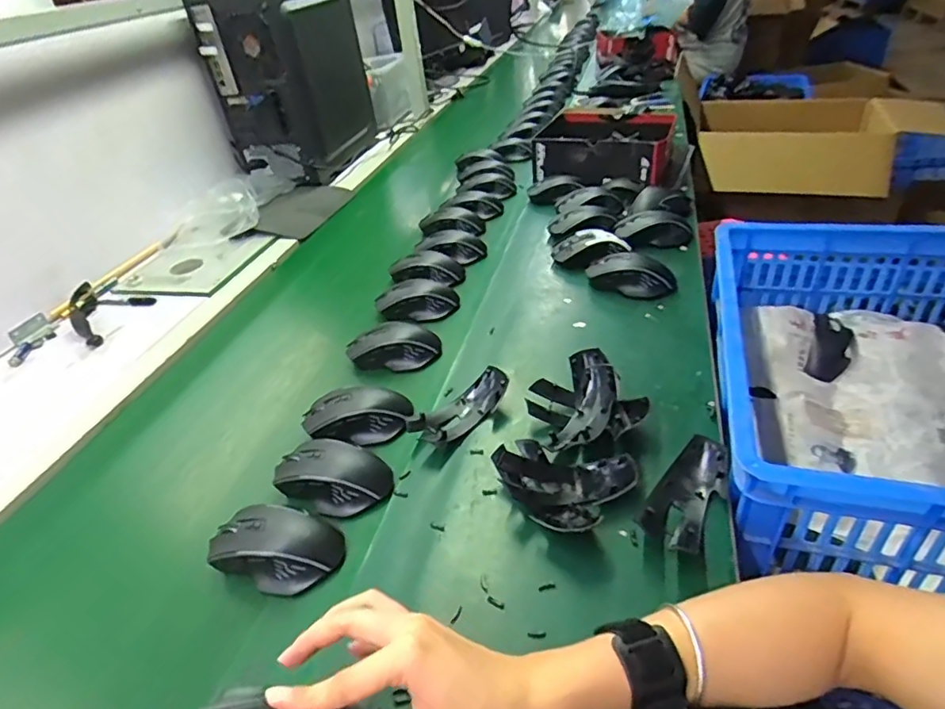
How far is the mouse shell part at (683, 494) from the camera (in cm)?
48.5
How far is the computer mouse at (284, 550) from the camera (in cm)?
48.7
